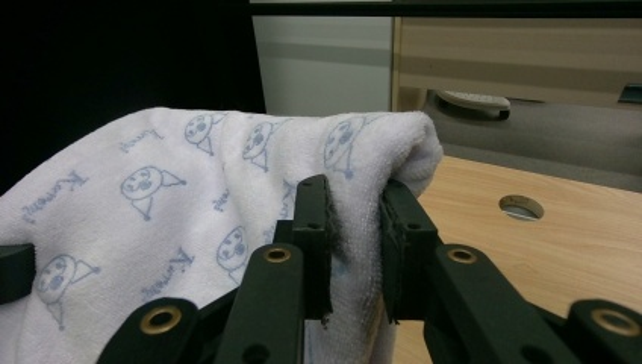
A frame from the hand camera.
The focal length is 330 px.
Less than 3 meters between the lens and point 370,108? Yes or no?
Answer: yes
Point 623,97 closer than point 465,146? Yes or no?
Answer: yes
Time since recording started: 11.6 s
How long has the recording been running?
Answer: 11.6 s
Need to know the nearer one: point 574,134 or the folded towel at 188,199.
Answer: the folded towel at 188,199
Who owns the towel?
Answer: Can't tell from the photo.
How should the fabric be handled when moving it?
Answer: Keep a firm grip on the fold and lift it slowly so it doesn't slip or snag.
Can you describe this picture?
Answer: Black gripper jaws hold a pale towel printed with blue cartoon figures and writing, with a light wood surface with a round hole behind it.
